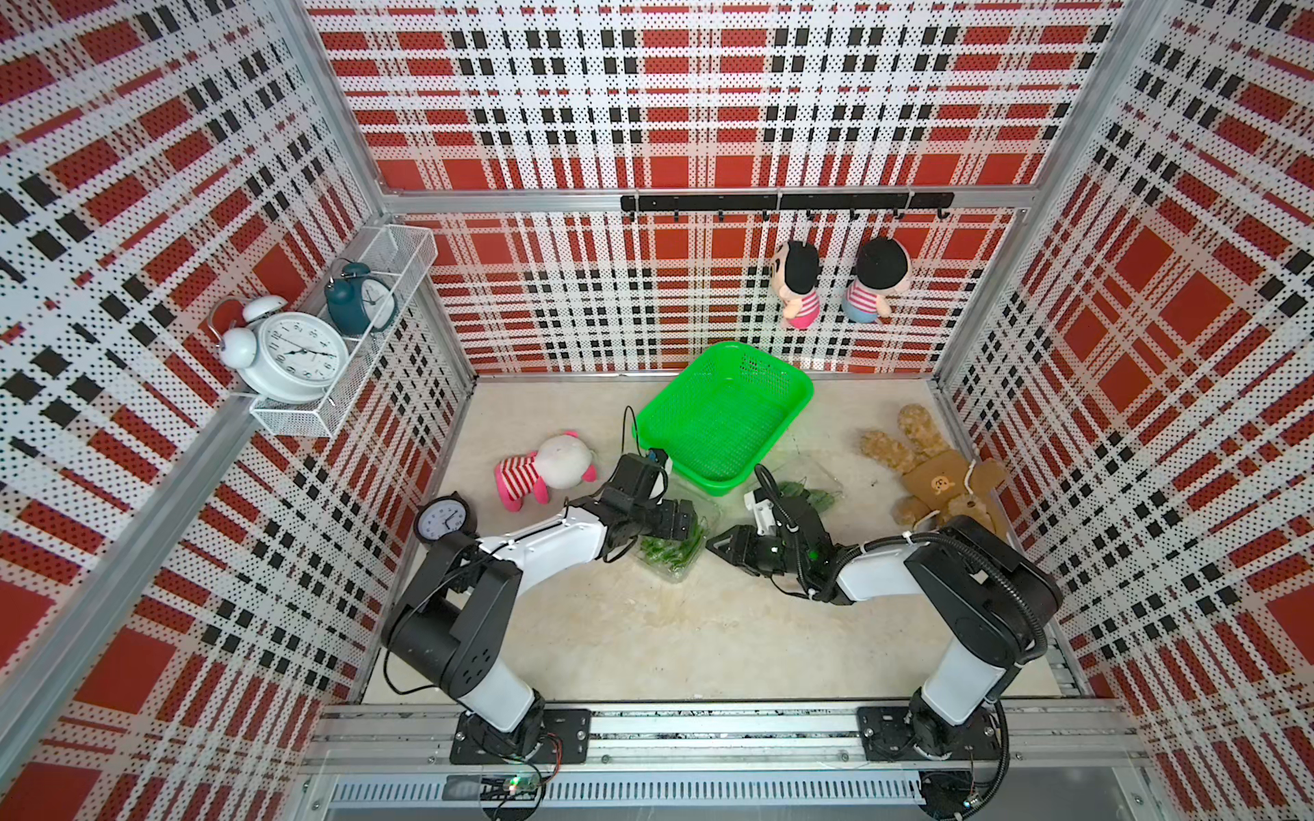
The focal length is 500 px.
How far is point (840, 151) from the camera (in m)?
0.870
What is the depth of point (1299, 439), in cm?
54.8
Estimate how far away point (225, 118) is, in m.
0.624
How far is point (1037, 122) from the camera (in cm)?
83.5
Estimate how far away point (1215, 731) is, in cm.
63.9
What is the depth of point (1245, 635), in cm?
60.7
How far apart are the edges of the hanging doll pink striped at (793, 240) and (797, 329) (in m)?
0.171
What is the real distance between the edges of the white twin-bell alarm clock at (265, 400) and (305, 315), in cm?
12.2
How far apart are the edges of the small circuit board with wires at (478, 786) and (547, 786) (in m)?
0.116
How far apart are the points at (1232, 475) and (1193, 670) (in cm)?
27.1
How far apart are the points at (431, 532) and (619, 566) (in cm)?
36.5
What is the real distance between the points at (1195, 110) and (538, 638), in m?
1.217
